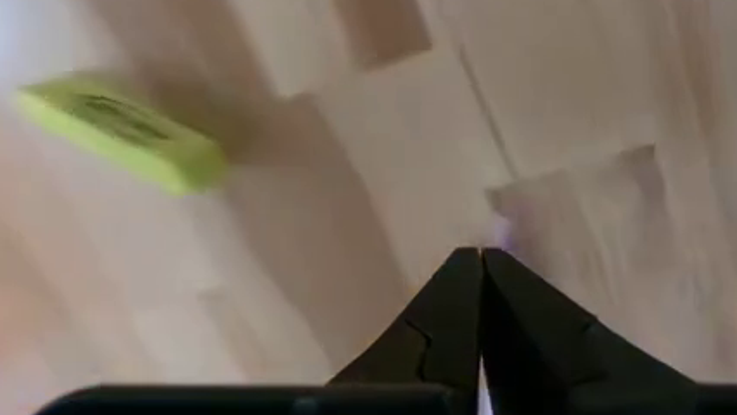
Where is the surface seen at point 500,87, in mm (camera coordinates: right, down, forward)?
(34, -31, 139)

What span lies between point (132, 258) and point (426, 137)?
0.109 meters

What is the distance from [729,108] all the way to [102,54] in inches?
6.60

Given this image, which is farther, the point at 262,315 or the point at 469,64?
the point at 262,315

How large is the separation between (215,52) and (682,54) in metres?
0.120

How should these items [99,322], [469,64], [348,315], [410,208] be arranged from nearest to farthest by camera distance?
[469,64] → [410,208] → [348,315] → [99,322]

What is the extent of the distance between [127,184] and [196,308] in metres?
0.047

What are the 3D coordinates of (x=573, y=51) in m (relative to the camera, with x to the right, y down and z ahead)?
(0.050, -0.038, 0.130)

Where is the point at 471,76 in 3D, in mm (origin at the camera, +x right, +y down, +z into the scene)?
(26, -33, 139)

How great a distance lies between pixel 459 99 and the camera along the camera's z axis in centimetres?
14.3

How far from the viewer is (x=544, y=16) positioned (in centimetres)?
12.8

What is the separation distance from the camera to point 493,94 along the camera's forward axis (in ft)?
0.458

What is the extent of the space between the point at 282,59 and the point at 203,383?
124mm

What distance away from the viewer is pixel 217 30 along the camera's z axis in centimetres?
15.2

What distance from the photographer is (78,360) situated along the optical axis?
22.3 cm

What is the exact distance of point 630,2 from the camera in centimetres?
12.2

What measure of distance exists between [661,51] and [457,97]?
5.1cm

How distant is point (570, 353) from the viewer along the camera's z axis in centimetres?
6.3

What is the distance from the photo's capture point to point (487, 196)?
0.152m

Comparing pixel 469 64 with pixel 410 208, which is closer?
pixel 469 64

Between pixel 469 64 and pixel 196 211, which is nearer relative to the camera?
pixel 469 64

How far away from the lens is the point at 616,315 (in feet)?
0.517

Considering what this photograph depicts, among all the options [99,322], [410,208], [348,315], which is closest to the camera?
[410,208]
